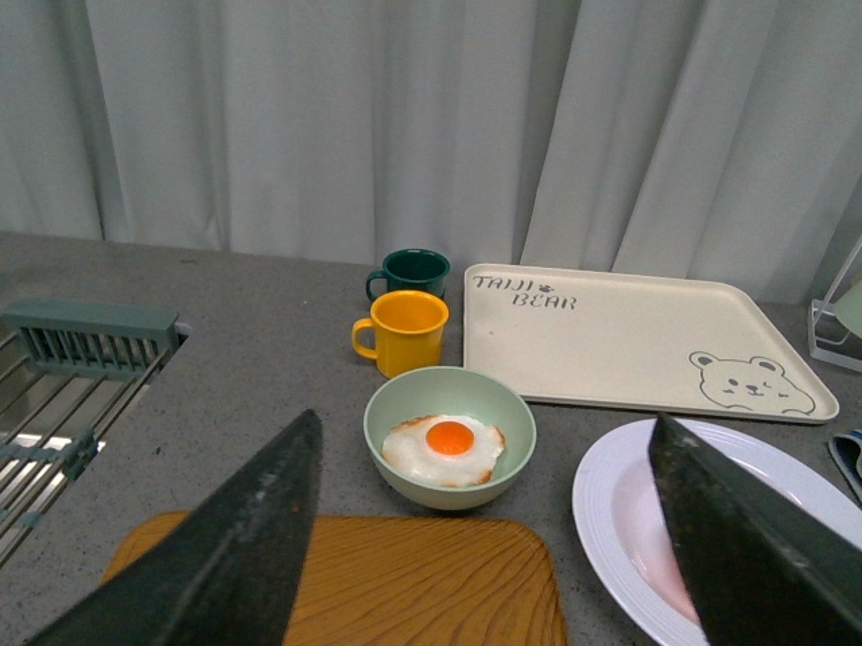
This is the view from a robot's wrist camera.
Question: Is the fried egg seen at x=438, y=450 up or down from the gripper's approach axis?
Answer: Shift down.

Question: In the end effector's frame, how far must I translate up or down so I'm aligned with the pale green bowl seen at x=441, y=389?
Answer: Shift 21.7cm down.

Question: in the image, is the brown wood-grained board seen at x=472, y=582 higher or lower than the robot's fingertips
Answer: In the image, the brown wood-grained board seen at x=472, y=582 appears lower than the robot's fingertips.

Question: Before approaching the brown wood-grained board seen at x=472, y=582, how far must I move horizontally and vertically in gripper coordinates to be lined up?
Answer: Shift 1.8cm to the right and 25.5cm down.

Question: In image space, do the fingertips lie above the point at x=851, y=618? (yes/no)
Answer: Yes.

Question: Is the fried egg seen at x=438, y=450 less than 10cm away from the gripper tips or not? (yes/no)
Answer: no

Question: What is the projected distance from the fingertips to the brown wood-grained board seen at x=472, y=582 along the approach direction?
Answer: 14.5cm or so.

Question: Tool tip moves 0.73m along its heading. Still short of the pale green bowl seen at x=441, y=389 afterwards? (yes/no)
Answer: no

